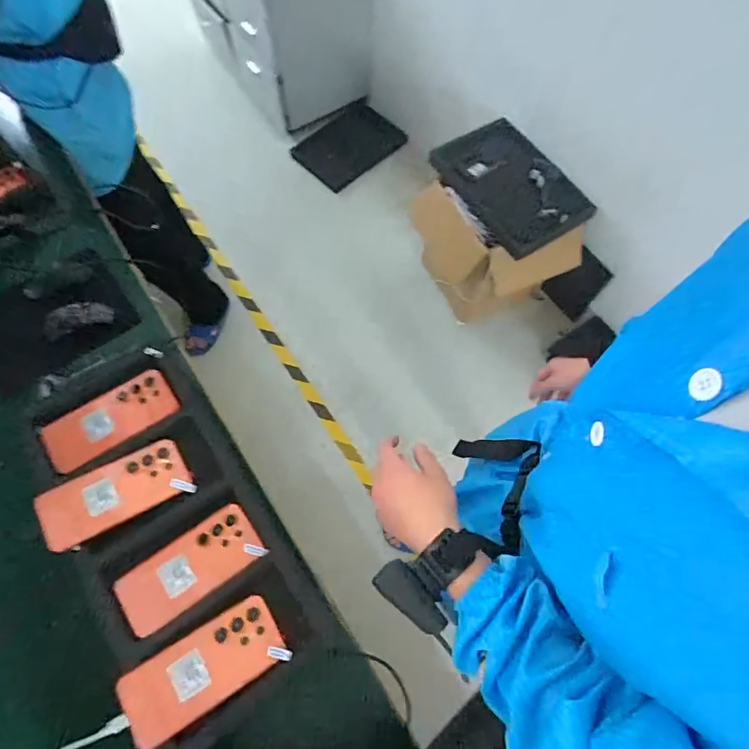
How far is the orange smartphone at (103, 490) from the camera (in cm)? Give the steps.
Edges: (40, 529), (183, 459)
True size across the line of sight ~ 20.8 cm
Size in the image = sqrt((183 - 40)**2 + (529 - 459)**2) = 159 px
Focal length ~ 470 px
Depth = focal length * true size / size in the image = 470 * 20.8 / 159 = 61.5 cm
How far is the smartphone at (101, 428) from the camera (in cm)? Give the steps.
Edges: (46, 454), (169, 384)
True size across the line of sight ~ 19.9 cm
Size in the image = sqrt((169 - 46)**2 + (454 - 384)**2) = 142 px
Depth = focal length * true size / size in the image = 470 * 19.9 / 142 = 65.9 cm
